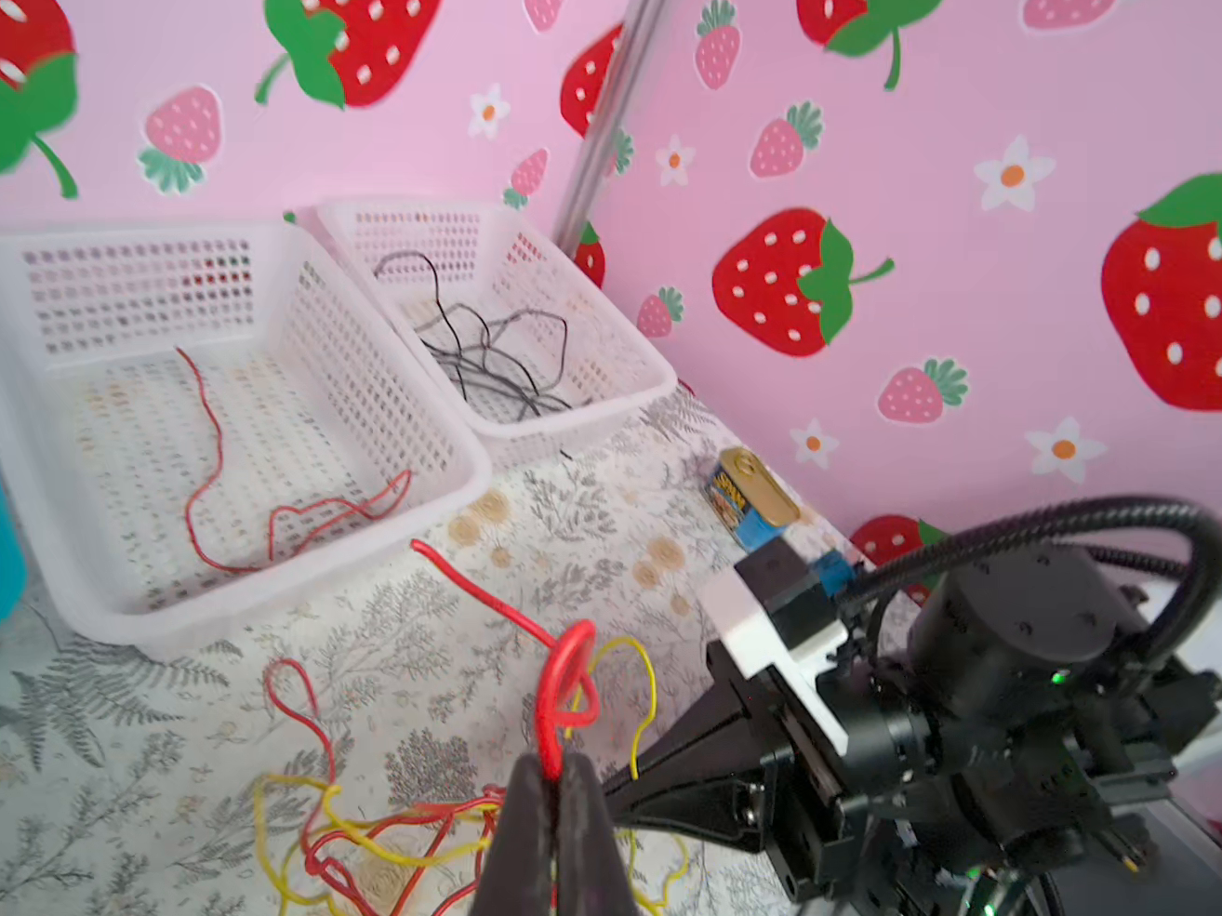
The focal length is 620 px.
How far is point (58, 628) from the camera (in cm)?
38.9
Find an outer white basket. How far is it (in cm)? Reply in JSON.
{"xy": [70, 307], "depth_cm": 50.0}
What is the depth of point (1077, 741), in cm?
29.3
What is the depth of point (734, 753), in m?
0.282
